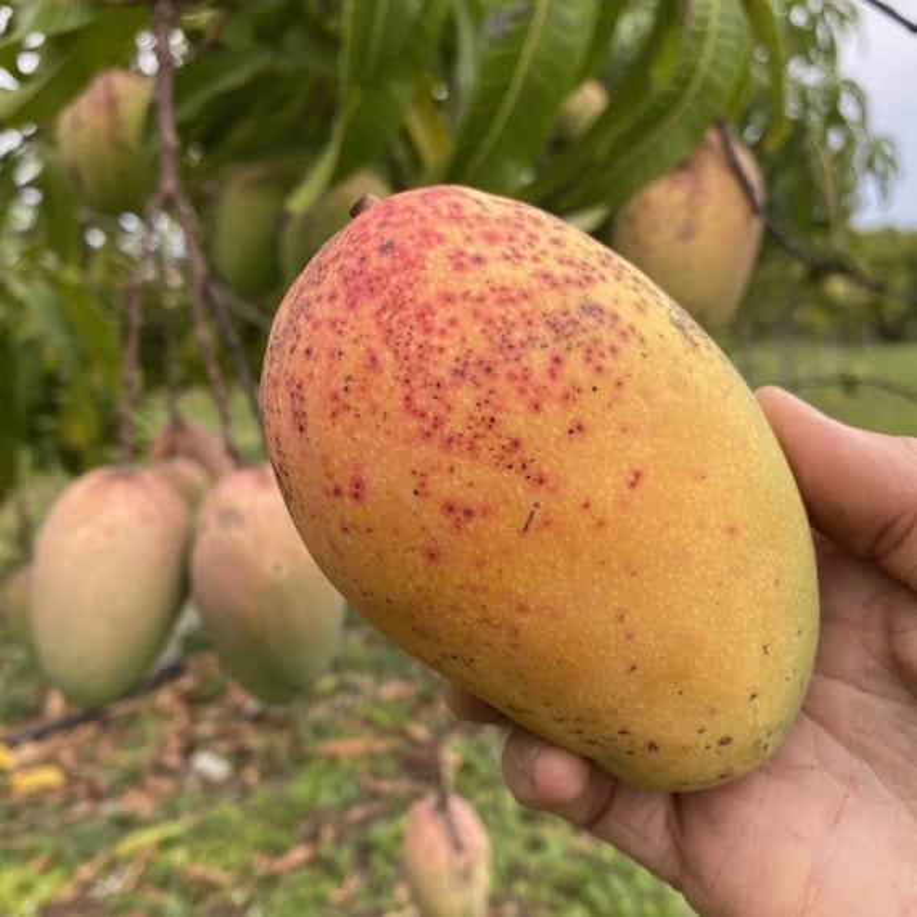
distance from camera to the ripe mango at (542, 486) (centimeters): 27.7
the point at (713, 493)–the ripe mango at (542, 486) distance (centimeters): 3.4
measured distance the point at (385, 369) to the point at (861, 724) (centimeters): 15.8
the point at (858, 642) depth value (centimeters): 37.1
the point at (713, 493) z distance from camera (centimeters): 28.6
camera depth of the point at (385, 369) (centimeters): 28.0
